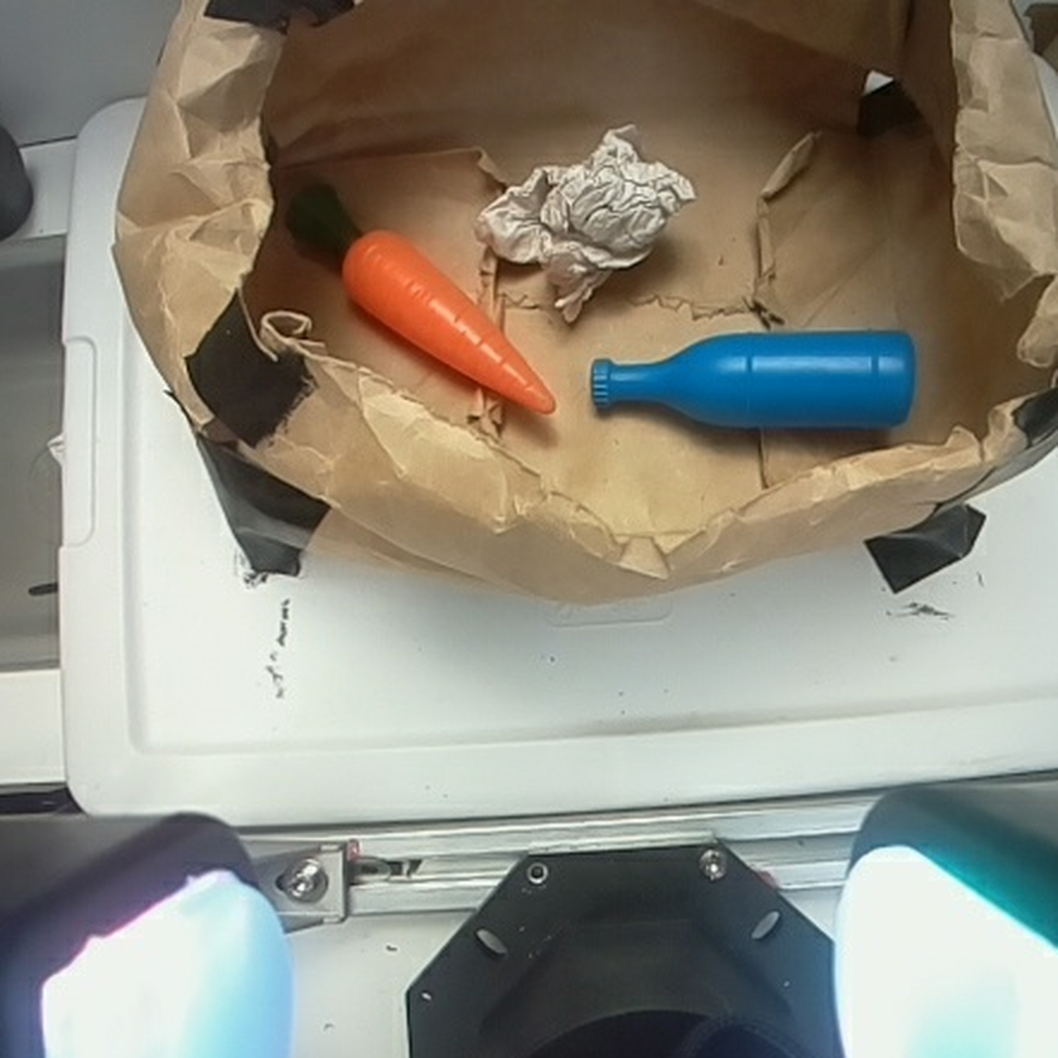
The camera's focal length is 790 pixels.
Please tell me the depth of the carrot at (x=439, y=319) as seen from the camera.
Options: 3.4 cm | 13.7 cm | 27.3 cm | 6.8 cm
27.3 cm
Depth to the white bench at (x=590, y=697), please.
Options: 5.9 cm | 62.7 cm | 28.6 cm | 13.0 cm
28.6 cm
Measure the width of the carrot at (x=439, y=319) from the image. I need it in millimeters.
26 mm
